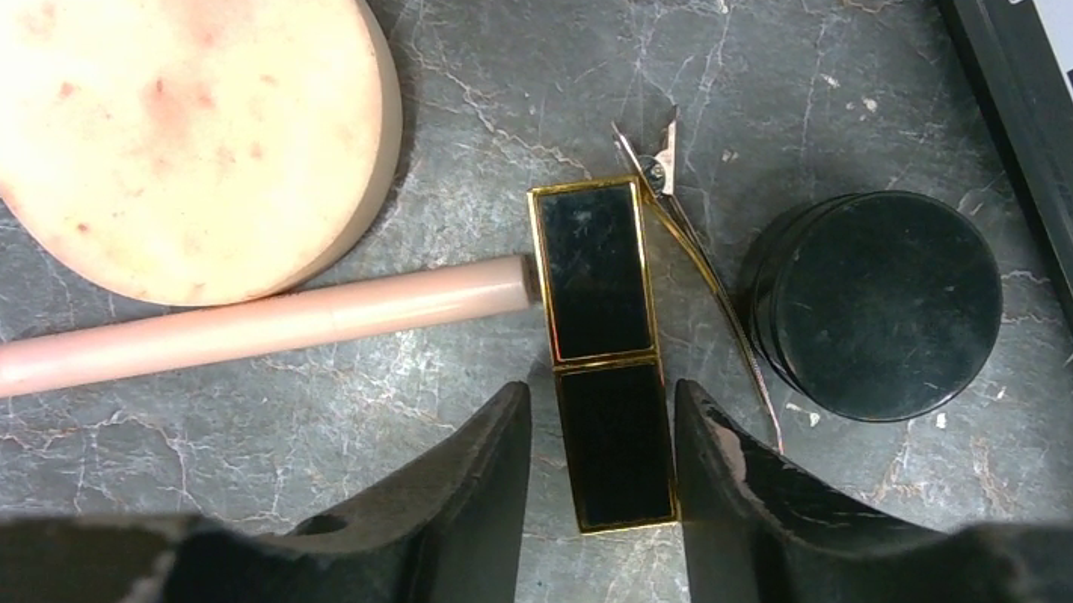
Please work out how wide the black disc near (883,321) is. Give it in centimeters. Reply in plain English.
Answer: The estimated width of the black disc near (883,321) is 4.5 cm.
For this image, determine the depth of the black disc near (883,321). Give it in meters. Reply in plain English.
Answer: From where the picture was taken, the black disc near (883,321) is about 0.123 m away.
